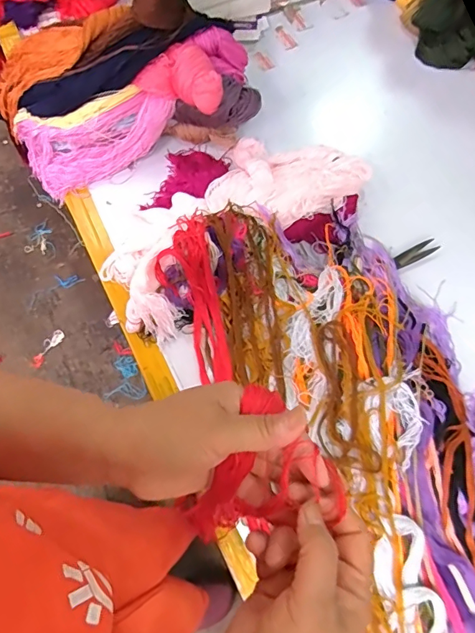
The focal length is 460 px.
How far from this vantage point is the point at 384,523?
60.7 centimetres

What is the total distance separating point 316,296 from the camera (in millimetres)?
698

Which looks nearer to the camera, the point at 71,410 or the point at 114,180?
the point at 71,410

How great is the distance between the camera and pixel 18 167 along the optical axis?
1.566m

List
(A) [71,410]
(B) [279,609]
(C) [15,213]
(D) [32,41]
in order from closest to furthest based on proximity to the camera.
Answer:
1. (B) [279,609]
2. (A) [71,410]
3. (D) [32,41]
4. (C) [15,213]

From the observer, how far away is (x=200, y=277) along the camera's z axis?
0.688 metres

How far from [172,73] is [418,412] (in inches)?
25.36

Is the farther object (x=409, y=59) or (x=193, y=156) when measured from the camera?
(x=409, y=59)

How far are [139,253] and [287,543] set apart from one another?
51.5cm

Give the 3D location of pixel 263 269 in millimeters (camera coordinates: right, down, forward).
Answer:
(39, -75, 707)

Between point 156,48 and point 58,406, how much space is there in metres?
0.643

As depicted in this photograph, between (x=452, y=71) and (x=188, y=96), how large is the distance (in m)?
0.661

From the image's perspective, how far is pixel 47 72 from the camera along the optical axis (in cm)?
71.8

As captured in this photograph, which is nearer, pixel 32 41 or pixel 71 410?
pixel 71 410

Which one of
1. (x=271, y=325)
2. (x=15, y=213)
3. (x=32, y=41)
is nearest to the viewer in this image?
(x=271, y=325)

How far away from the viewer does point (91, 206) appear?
0.795m

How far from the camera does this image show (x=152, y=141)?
0.792m

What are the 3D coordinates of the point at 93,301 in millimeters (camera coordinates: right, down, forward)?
(-454, -50, 1412)

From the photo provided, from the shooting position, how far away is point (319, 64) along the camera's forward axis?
988 mm

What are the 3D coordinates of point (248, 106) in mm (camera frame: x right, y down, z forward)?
(18, -364, 759)

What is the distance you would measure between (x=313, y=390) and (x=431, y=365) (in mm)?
178

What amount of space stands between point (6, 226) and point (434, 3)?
1369 mm

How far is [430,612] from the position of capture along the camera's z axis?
0.597 m
